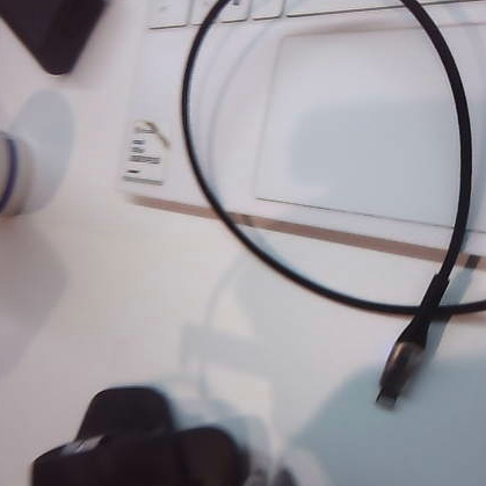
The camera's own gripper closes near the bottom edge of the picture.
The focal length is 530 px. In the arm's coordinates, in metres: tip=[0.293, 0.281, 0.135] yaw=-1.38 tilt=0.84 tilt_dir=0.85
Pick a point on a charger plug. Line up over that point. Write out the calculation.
Charger plug: at (403, 365)
Where the gripper would land: (461, 402)
Offset right in the picture ≈ -0.017 m
Offset up in the picture ≈ 0.011 m
Picture right, in the arm's axes = (cos(yaw), sin(yaw)) = (cos(-1.38), sin(-1.38)) = (0.190, -0.982)
Picture up, in the arm's axes = (-sin(yaw), cos(yaw)) = (0.982, 0.190)
Move = offset right × picture right + offset up × picture up = -0.017 × (0.190, -0.982) + 0.011 × (0.982, 0.190) = (0.008, 0.019) m
New position = tip + move = (0.293, 0.281) + (0.008, 0.019) = (0.301, 0.300) m
Length of the move = √(0.008² + 0.019²) = 0.021 m
Lined up before the move (within 0.02 m)? 0.021 ≥ 0.02, so no
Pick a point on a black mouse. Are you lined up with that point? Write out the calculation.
Black mouse: at (138, 480)
Where the gripper would land: (461, 402)
Offset right in the picture ≈ -0.117 m
Offset up in the picture ≈ -0.037 m
Picture right, in the arm's axes = (cos(yaw), sin(yaw)) = (cos(-1.38), sin(-1.38)) = (0.190, -0.982)
Picture up, in the arm's axes = (-sin(yaw), cos(yaw)) = (0.982, 0.190)
Move = offset right × picture right + offset up × picture up = -0.117 × (0.190, -0.982) + (-0.037) × (0.982, 0.190) = (-0.059, 0.108) m
New position = tip + move = (0.293, 0.281) + (-0.059, 0.108) = (0.234, 0.389) m
Length of the move = √((-0.059)² + 0.108²) = 0.123 m
Lined up (within 0.02 m)? 0.123 ≥ 0.02, so no
